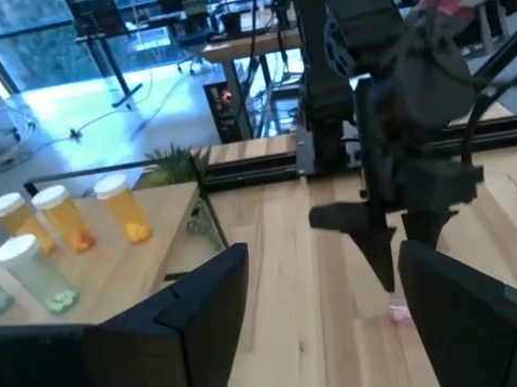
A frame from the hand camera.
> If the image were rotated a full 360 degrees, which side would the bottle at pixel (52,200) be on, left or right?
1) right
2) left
2
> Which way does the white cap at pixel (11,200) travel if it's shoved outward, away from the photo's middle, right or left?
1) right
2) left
2
